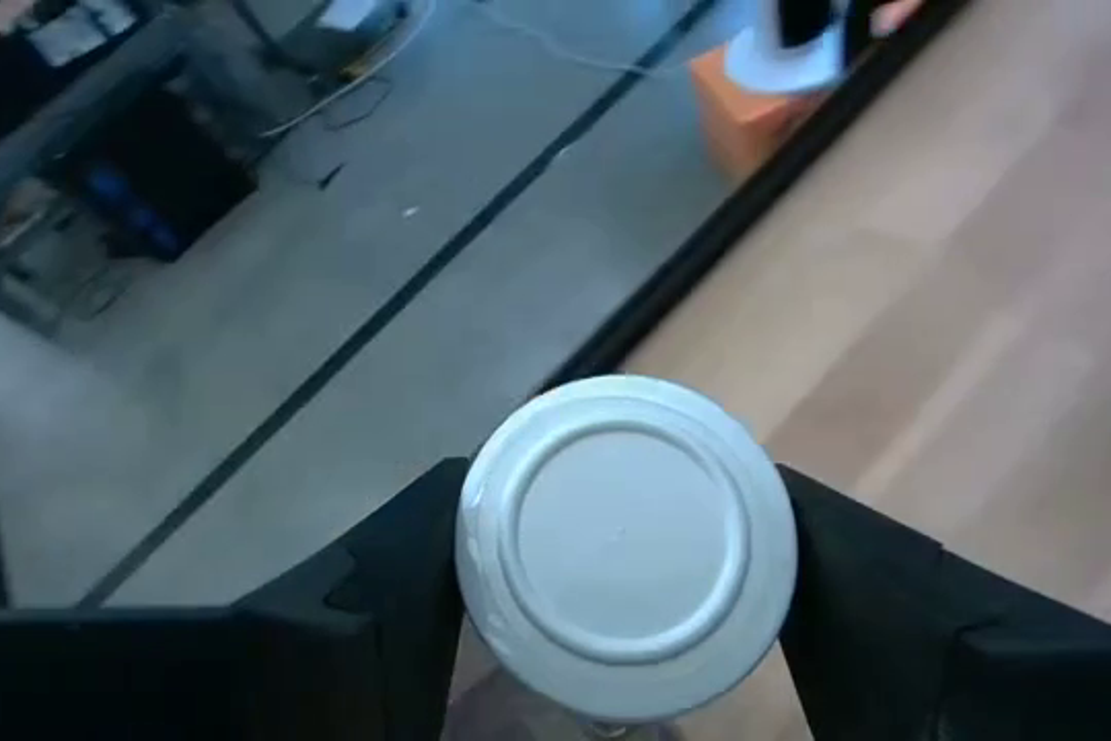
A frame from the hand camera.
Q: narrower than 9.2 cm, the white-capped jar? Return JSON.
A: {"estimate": true}
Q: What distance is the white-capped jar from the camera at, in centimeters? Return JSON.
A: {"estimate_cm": 8.5}
